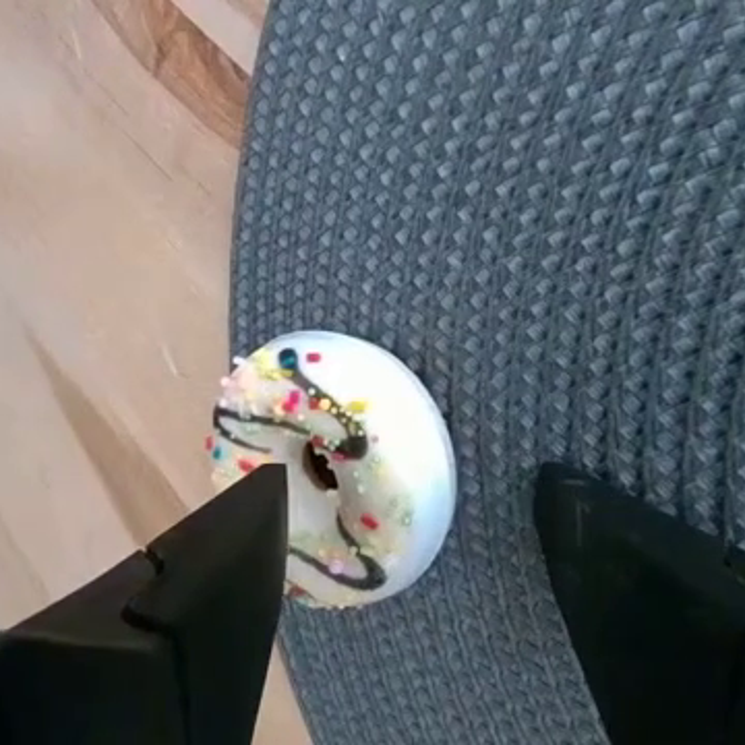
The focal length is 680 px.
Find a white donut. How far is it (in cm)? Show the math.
Location: (328, 410)
Endpoints: (260, 350), (415, 577)
Apparent size = sqrt((415 - 260)^2 + (577 - 350)^2) = 275 px
Physical size ≈ 4.8 cm
Depth = focal length * physical size / apparent size = 680 * 4.8 / 275 = 11.9 cm
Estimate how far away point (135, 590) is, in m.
0.064
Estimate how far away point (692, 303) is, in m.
0.086
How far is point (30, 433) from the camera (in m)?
0.196
